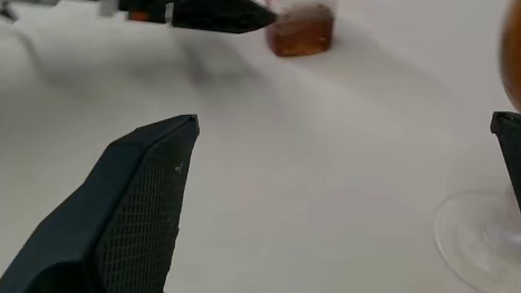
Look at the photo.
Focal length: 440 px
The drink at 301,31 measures fifty-six millimetres across.
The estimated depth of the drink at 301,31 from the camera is three hundred seventy millimetres.
